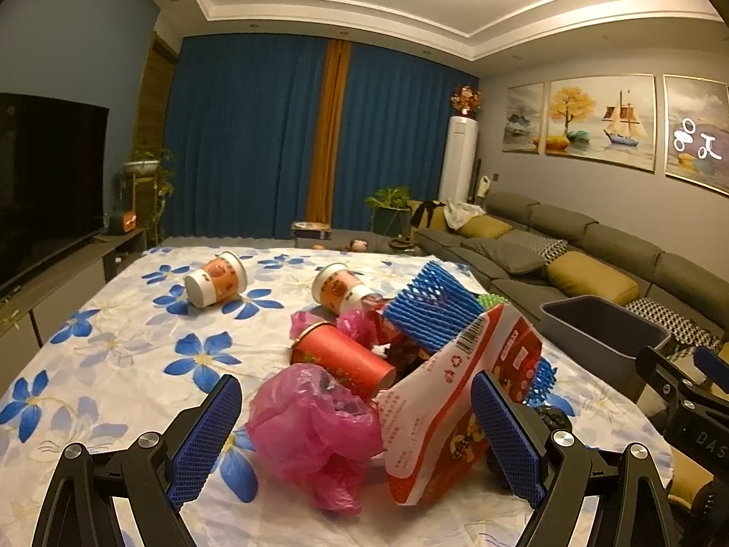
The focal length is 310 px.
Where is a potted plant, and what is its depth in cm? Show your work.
Position in the image: (389, 202)
Edge pixels: (372, 213), (410, 210)
Apparent size = sqrt((410 - 372)**2 + (213 - 210)**2) = 38 px
Actual size ~ 19.8 cm
Depth = focal length * actual size / apparent size = 310 * 19.8 / 38 = 161.5 cm
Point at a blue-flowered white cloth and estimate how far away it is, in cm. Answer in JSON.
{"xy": [138, 357], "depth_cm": 28.3}
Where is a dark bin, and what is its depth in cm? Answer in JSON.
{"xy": [582, 320], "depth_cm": 53.3}
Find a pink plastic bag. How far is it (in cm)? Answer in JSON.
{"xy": [311, 432], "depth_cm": 18.1}
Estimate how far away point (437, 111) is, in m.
3.11
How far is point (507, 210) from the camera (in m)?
2.59
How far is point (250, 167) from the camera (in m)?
2.95
